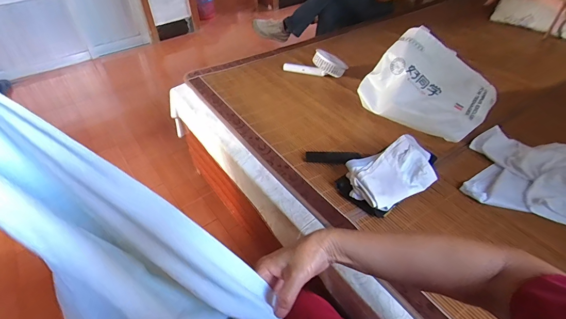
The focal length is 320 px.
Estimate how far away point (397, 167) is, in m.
0.736
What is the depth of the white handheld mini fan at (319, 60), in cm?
124.6
